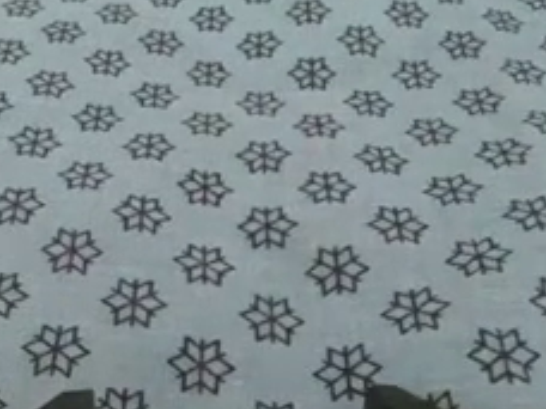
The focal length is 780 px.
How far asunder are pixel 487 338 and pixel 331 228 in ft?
0.102

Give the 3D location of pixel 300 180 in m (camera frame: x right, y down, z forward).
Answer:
(0.004, -0.004, 0.144)

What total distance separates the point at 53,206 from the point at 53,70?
39mm

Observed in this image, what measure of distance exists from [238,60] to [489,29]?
0.053 m

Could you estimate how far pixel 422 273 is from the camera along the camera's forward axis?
0.432 feet

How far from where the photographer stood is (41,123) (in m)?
0.149

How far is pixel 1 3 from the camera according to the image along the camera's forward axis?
175mm

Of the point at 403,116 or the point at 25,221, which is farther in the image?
the point at 403,116

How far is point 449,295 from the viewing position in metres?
0.129

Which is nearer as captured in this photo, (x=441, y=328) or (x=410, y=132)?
(x=441, y=328)

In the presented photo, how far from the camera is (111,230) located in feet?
0.432

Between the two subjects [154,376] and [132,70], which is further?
[132,70]

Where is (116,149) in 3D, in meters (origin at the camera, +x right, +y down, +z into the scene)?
(-0.030, -0.010, 0.145)

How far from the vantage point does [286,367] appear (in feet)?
0.388

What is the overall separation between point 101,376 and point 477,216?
0.070 meters

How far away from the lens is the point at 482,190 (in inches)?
5.71

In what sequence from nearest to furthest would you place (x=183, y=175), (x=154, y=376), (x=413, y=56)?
(x=154, y=376)
(x=183, y=175)
(x=413, y=56)

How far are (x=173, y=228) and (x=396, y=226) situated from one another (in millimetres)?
38

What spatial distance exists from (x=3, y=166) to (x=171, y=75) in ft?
0.132

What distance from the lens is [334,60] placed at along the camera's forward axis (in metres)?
0.166

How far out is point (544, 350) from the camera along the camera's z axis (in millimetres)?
123

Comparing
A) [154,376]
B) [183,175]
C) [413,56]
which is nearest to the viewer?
[154,376]

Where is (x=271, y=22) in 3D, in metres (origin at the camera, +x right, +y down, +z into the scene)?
(-0.001, -0.039, 0.174)
